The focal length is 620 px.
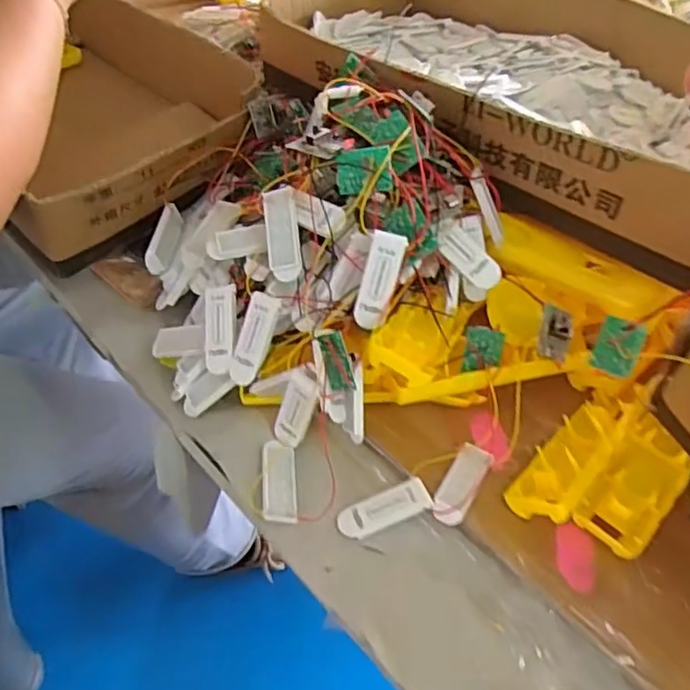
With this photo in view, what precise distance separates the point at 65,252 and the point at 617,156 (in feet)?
1.222

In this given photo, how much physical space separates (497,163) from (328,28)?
25.5 centimetres

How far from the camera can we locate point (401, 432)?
0.422m

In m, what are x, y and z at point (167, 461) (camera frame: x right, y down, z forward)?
(-0.120, 0.079, 0.419)

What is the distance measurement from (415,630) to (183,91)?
20.81 inches

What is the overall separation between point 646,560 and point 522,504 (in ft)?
0.254

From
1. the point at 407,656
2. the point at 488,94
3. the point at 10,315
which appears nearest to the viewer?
the point at 407,656

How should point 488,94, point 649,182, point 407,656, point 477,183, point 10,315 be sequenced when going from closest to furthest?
point 407,656
point 649,182
point 477,183
point 488,94
point 10,315

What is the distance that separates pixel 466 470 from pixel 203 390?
0.586ft

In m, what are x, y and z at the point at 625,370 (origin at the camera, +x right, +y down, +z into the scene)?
(0.174, 0.016, 0.385)

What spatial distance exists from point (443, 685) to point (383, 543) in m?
0.081

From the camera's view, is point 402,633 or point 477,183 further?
point 477,183

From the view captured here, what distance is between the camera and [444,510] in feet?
1.224

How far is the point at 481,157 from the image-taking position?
443 millimetres

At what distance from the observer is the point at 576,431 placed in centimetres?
41.4

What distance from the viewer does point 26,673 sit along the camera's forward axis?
0.941 metres

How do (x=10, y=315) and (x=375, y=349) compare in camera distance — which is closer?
(x=375, y=349)

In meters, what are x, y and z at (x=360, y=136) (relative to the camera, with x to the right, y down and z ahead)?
(0.010, -0.136, 0.406)

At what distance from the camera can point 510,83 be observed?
1.566ft

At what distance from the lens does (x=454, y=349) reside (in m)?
0.407

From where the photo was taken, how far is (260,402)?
41.4 centimetres

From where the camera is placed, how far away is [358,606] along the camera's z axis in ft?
1.132

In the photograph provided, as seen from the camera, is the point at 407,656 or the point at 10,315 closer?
the point at 407,656
